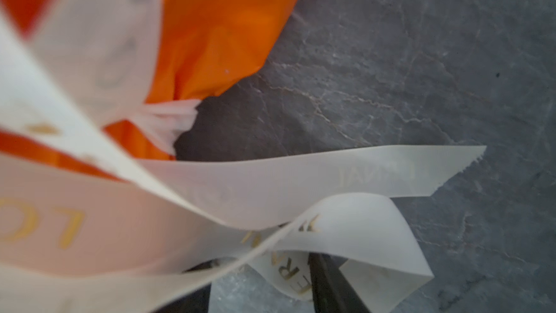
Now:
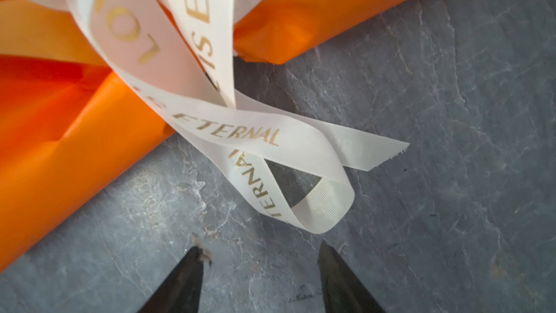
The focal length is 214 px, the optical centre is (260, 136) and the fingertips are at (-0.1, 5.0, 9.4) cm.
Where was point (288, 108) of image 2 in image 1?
[300, 104]
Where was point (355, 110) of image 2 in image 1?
[385, 49]
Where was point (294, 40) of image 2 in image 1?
[258, 27]
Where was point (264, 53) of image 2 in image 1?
[232, 72]
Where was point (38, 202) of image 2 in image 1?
out of view
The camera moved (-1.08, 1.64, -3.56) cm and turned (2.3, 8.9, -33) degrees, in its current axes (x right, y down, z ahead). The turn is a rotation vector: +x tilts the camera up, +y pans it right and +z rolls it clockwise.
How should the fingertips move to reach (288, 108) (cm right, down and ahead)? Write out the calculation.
Match in image 1: (300, 104)
Lens distortion: small
With the camera's turn undone = (300, 104) rotated by (-2.3, -8.9, 33) degrees = (276, 130)
Disparity in y = 130 − 108 = 22 px
Pixels from centre = 130 − 136 = -6 px
Depth = (focal length × move down − pixels from centre × move ahead) / disparity = (214 × 1.64 − (-6) × (-3.56)) / 22 = (350.96 − 21.36) / 22 = 329.6 / 22 = 15.0 cm
Right of the camera = (x − centre x) × depth / focal length = (288 − 260) × 15.0 / 214 = 2.0 cm
Down from the camera = (y − centre y) × depth / focal length = (108 − 136) × 15.0 / 214 = -2.0 cm
From the fingertips = (right, down, depth) − fingertips = (2.0, -2.0, 15.0) − (-0.1, 5.0, 9.4) = (2.1, -7.0, 5.6) cm
Between the fingers? no
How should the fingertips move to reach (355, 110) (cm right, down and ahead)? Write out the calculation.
Match in image 1: (385, 49)
Lens distortion: small
With the camera's turn undone = (385, 49) rotated by (-2.3, -8.9, 33) degrees = (366, 131)
Disparity in y = 131 − 110 = 21 px
Pixels from centre = 131 − 136 = -5 px
Depth = (focal length × move down − pixels from centre × move ahead) / disparity = (214 × 1.64 − (-5) × (-3.56)) / 21 = (350.96 − 17.8) / 21 = 333.16 / 21 = 15.9 cm
Right of the camera = (x − centre x) × depth / focal length = (355 − 260) × 15.9 / 214 = 7.1 cm
Down from the camera = (y − centre y) × depth / focal length = (110 − 136) × 15.9 / 214 = -1.9 cm
From the fingertips = (right, down, depth) − fingertips = (7.1, -1.9, 15.9) − (-0.1, 5.0, 9.4) = (7.2, -6.9, 6.5) cm
Between the fingers? no
